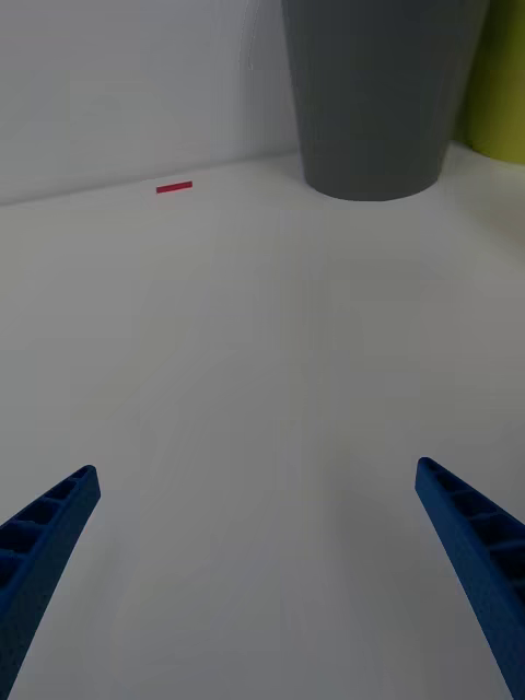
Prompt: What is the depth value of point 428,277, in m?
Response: About 0.354 m.

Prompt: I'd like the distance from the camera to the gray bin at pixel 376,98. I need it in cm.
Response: About 37.8 cm.

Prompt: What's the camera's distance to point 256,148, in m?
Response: About 0.572 m.

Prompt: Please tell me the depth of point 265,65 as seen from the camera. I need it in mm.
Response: 504 mm from the camera.

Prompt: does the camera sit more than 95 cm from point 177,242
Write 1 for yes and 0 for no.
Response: 0

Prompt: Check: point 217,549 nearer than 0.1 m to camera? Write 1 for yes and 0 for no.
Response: 0

